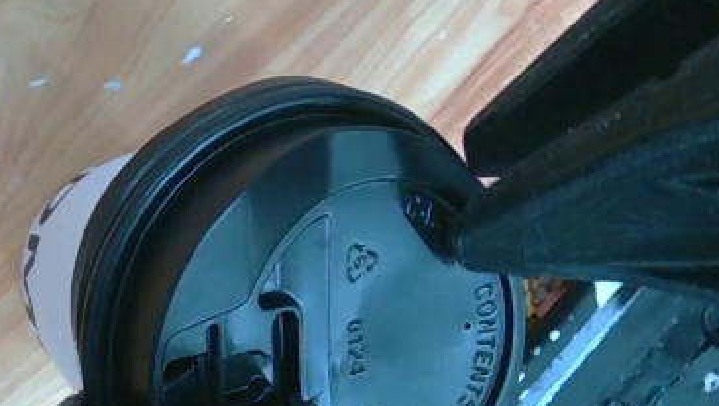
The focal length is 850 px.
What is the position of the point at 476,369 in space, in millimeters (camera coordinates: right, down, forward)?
(21, 31, 162)

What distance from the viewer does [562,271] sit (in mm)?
143

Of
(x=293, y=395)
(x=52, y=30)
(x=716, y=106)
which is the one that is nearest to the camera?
(x=716, y=106)

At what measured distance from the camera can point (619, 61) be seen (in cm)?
14.8

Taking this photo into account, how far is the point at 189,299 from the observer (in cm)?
12.6

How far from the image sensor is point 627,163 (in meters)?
0.122

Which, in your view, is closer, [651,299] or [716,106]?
[716,106]

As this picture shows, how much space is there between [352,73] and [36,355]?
0.438 feet

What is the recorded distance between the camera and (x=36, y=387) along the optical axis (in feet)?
0.750

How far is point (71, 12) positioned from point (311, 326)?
13.6 cm

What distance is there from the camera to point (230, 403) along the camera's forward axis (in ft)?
0.431

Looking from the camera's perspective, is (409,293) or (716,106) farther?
(409,293)

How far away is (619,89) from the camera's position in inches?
5.97

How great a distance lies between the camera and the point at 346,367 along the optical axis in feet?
0.479

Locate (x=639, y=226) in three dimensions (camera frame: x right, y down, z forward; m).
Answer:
(0.039, 0.004, 0.132)

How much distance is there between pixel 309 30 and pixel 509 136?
0.415 ft

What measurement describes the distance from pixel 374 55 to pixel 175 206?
0.167 meters

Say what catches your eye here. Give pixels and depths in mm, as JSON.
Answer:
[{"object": "black lid", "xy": [334, 289], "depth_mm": 143}]
